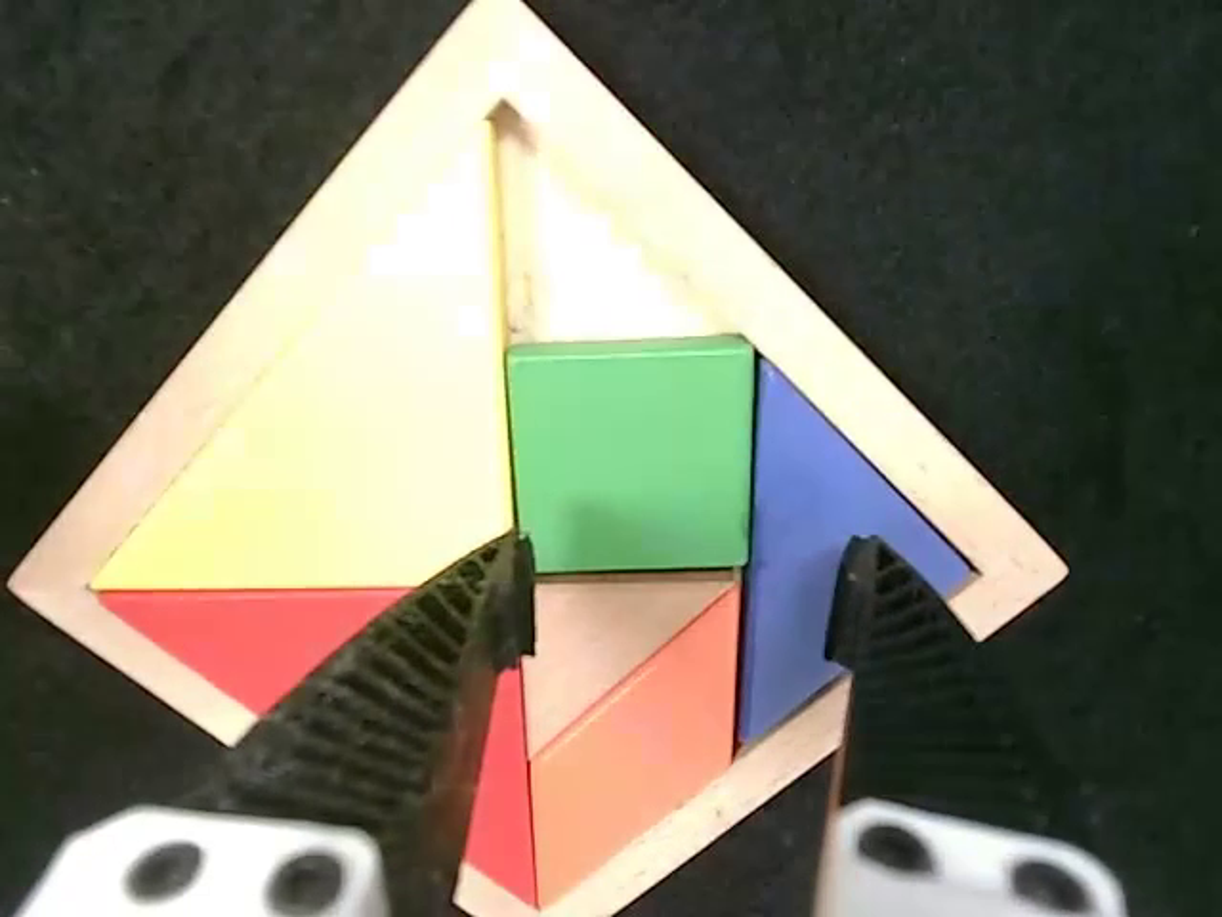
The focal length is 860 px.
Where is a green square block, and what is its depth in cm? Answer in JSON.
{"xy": [627, 449], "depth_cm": 13.6}
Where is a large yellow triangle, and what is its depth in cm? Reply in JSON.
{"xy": [363, 459], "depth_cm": 13.6}
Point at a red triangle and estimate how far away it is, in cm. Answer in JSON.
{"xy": [249, 640], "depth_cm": 14.7}
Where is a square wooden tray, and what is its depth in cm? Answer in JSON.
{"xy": [287, 287], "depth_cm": 12.7}
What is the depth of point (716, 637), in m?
0.15
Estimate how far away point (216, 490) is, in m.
0.14
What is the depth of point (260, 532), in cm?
14.1
